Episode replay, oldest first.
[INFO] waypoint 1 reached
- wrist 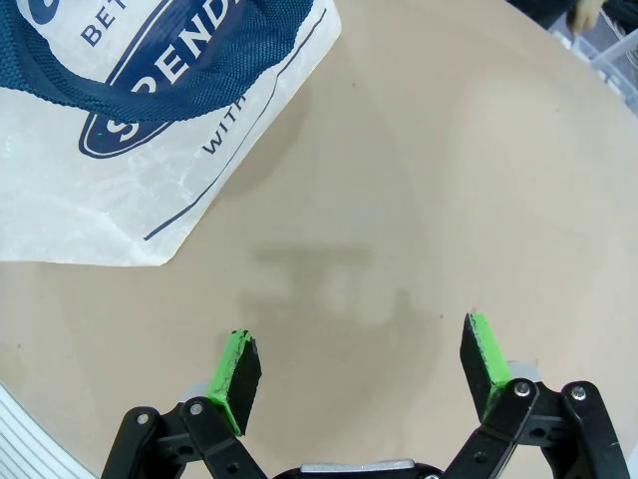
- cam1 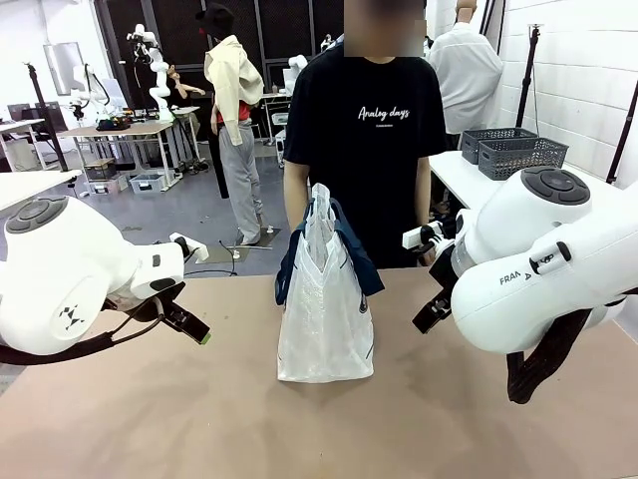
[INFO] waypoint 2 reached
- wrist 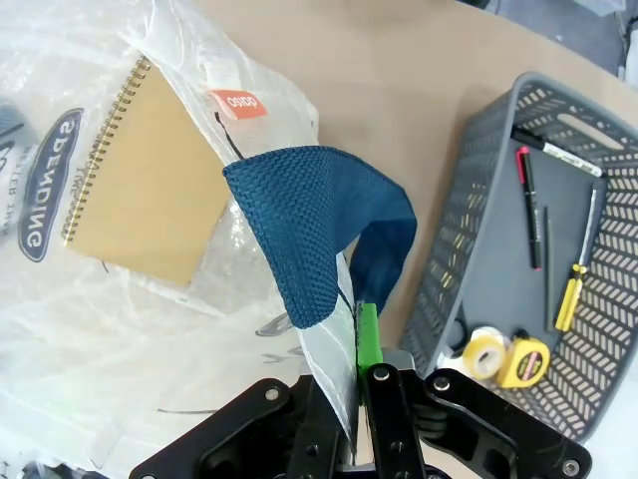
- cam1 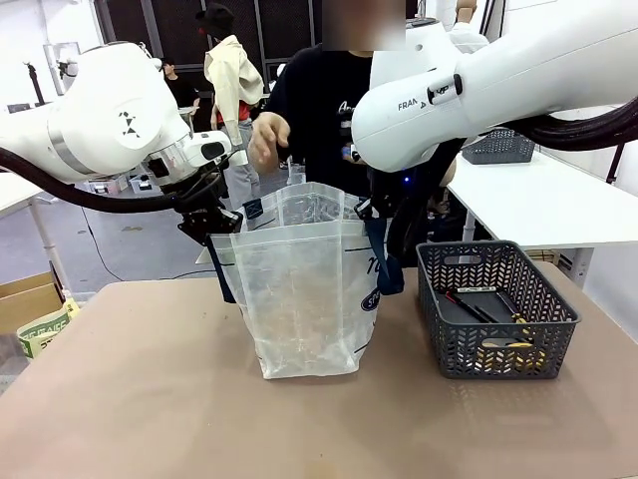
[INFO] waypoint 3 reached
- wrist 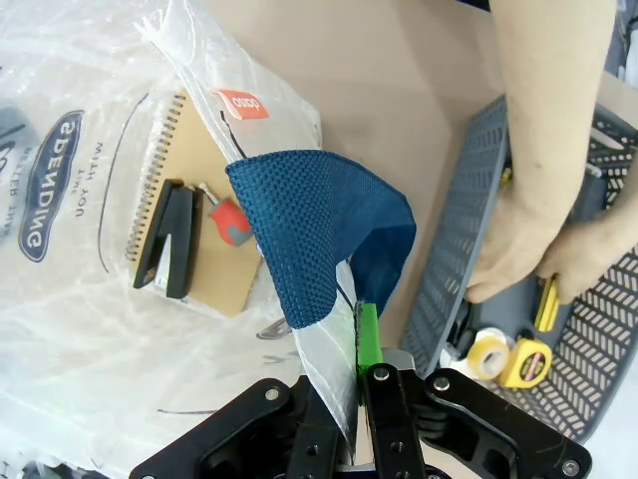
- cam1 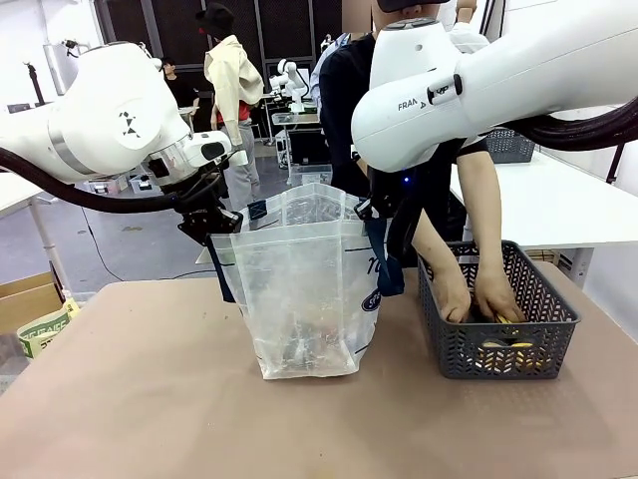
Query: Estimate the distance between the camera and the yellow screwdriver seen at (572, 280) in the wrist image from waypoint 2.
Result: 0.353 meters.
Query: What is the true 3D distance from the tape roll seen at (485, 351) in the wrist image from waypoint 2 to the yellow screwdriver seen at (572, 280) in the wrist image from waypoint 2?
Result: 0.141 meters.
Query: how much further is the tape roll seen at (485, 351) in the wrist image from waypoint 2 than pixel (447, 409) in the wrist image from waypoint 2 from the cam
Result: 0.269 meters.
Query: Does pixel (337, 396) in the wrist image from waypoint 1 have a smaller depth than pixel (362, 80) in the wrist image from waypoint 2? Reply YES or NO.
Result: YES.
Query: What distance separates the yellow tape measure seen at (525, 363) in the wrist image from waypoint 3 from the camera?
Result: 0.350 meters.
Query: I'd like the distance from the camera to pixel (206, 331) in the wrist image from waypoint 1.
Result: 0.283 meters.
